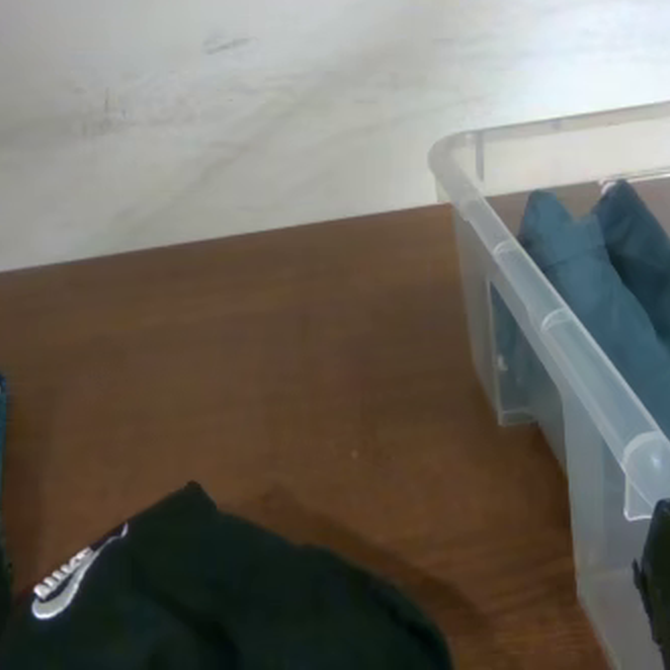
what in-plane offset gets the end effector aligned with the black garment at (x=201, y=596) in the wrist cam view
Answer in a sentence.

Relative to where the gripper currently aims, the black garment at (x=201, y=596) lies 0.047 m to the left and 0.127 m down.

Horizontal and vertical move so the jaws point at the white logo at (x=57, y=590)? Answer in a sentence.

To point right at the white logo at (x=57, y=590), I need to shift 0.097 m to the left and 0.121 m down.

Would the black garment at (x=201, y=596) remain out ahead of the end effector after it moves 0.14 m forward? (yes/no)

No.

